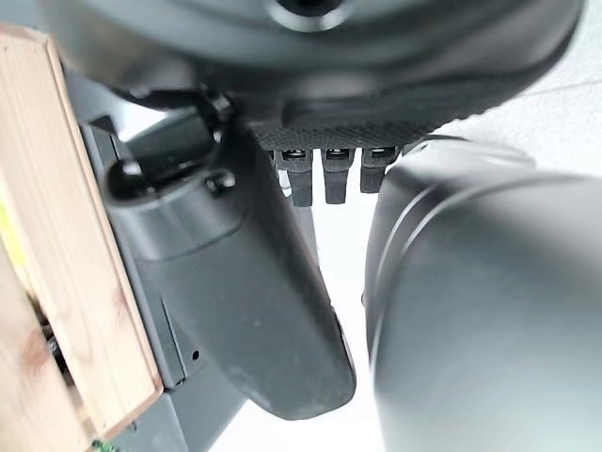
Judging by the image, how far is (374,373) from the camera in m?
0.09

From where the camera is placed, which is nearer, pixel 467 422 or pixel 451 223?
pixel 467 422

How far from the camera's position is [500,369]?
0.06 metres

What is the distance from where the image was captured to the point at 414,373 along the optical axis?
0.266 ft

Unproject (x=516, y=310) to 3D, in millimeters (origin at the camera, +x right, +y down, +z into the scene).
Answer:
(51, 18, 66)

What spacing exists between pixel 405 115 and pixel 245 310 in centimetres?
5.9

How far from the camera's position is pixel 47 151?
0.26 m

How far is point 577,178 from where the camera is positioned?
0.276 feet

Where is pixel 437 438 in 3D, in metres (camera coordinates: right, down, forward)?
(0.036, 0.053, 0.072)

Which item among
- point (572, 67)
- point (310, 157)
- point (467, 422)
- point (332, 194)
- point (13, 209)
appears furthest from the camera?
point (572, 67)

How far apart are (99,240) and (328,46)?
32.1cm

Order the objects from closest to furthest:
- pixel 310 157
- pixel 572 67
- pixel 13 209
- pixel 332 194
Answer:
pixel 310 157 → pixel 332 194 → pixel 13 209 → pixel 572 67

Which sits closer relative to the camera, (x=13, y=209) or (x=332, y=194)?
(x=332, y=194)

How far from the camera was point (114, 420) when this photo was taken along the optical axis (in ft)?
0.96

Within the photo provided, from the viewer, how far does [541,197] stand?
0.08 metres

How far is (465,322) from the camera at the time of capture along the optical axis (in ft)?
0.24

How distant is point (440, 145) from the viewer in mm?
297

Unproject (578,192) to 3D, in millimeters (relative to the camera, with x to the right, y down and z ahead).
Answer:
(79, -11, 78)

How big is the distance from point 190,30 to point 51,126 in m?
0.31

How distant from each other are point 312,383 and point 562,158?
0.57 metres

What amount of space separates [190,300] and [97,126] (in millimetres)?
41

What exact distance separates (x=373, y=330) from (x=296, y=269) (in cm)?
3.5

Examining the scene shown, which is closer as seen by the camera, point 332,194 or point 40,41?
point 332,194
